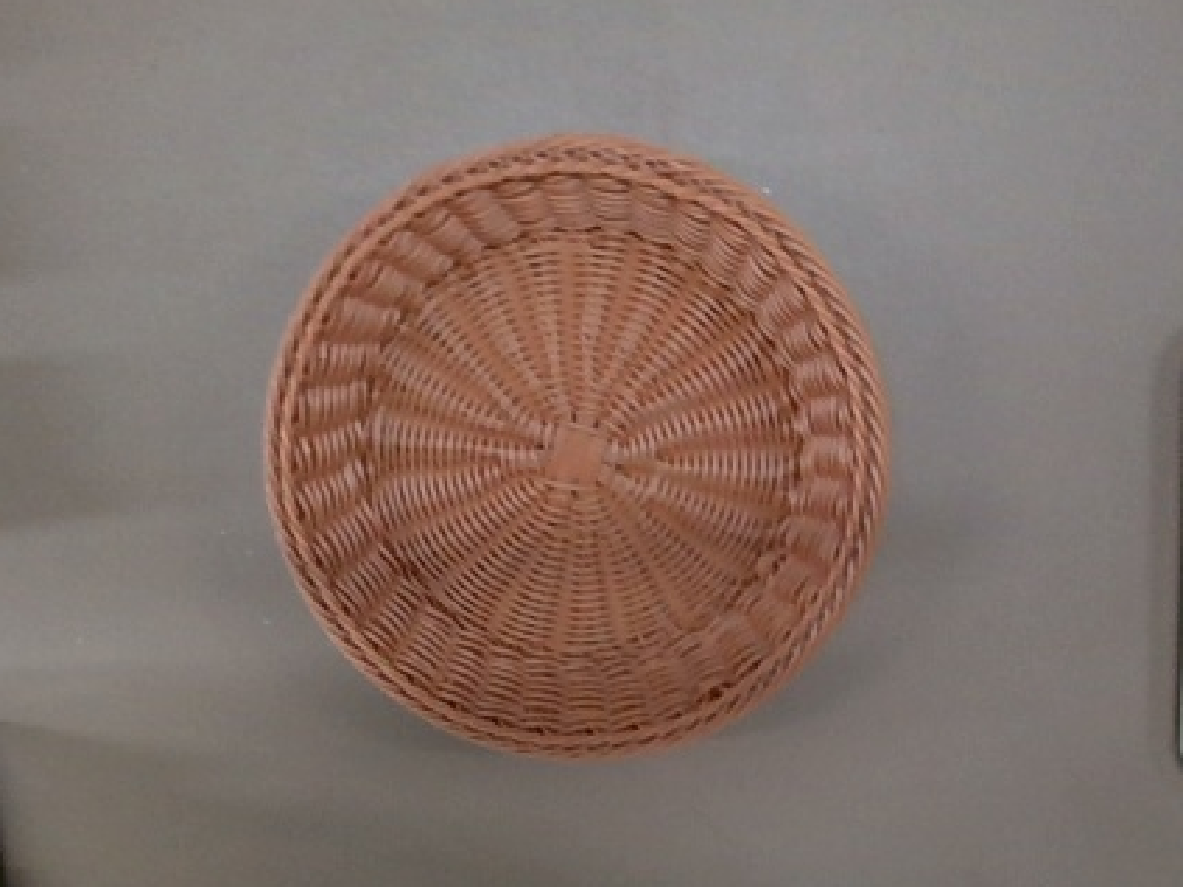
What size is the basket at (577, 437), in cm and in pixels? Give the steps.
True span ~ 29.1 cm
Edges: (576, 138), (576, 756)
Span in pixels = 756 - 138 = 618 px
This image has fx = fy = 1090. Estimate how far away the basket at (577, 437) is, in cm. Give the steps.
Distance from the camera = focal length * true span / span in pixels = 1090 * 29.1 / 618 = 51.3 cm
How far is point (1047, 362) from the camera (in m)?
0.55
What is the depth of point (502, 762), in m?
0.60
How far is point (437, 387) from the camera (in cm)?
54.5
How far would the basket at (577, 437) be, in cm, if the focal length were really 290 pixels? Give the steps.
Distance from the camera = focal length * true span / span in pixels = 290 * 29.1 / 618 = 13.7 cm
